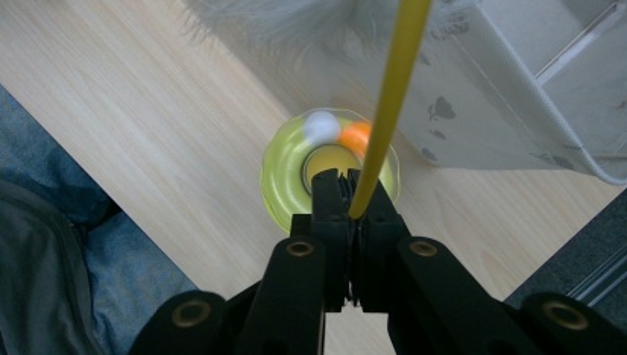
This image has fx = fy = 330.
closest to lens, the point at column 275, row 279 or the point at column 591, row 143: point at column 275, row 279
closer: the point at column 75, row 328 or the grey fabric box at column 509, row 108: grey fabric box at column 509, row 108
